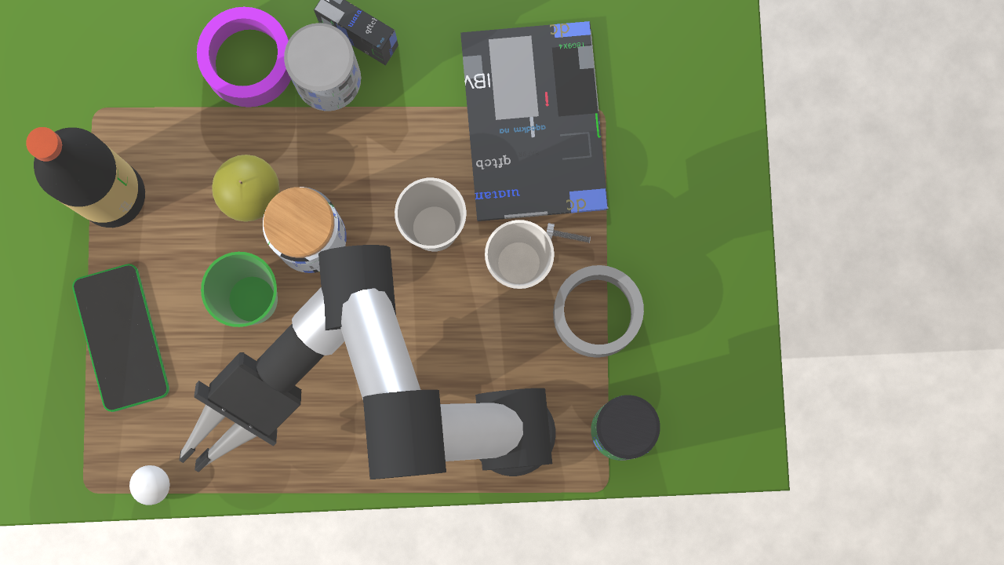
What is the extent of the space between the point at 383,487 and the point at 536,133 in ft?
1.399

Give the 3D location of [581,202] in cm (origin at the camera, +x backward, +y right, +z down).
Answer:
(-197.4, 8.8, -8.9)

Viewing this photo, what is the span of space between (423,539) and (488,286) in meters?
0.865

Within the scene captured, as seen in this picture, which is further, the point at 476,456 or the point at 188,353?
the point at 188,353

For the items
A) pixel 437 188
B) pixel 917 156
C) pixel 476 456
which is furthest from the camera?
pixel 917 156

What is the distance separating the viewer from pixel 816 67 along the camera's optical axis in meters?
2.822

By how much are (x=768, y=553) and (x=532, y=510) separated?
1.206 feet

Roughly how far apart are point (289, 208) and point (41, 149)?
27.8cm

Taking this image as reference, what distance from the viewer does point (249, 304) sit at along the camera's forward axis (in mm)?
1967

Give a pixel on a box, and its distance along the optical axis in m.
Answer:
(358, 28), 1.936 m

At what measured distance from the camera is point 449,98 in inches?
78.68

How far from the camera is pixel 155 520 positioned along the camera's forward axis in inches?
107.92

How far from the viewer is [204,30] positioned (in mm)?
1957

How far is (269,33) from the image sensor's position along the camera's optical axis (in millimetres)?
1988

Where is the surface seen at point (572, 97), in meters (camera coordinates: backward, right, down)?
(-1.987, 0.079, -0.206)

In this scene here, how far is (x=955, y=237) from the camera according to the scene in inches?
109.87

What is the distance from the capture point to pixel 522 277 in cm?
197.1

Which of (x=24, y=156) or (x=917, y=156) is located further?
(x=917, y=156)
